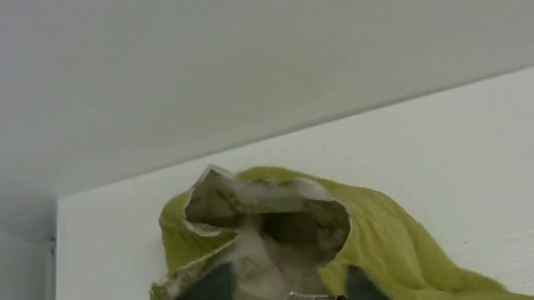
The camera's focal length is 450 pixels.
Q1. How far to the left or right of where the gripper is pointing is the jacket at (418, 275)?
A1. Right 9.8 centimeters

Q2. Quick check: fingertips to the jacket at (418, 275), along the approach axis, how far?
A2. 11.7 centimeters

